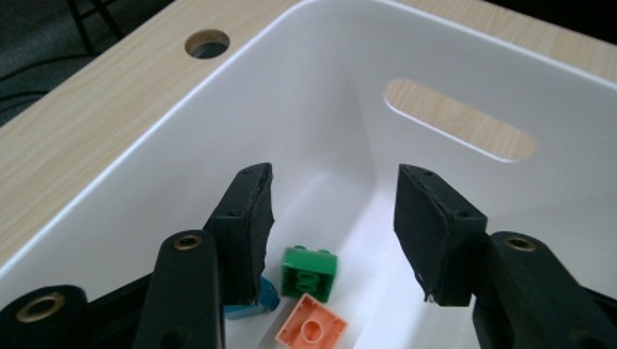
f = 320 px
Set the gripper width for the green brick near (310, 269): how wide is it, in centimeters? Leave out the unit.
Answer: 3.2
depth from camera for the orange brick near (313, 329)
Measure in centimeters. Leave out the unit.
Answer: 18.9
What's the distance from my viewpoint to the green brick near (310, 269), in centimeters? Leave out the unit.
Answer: 18.6
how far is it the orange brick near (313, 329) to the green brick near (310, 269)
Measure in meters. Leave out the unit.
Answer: 0.037
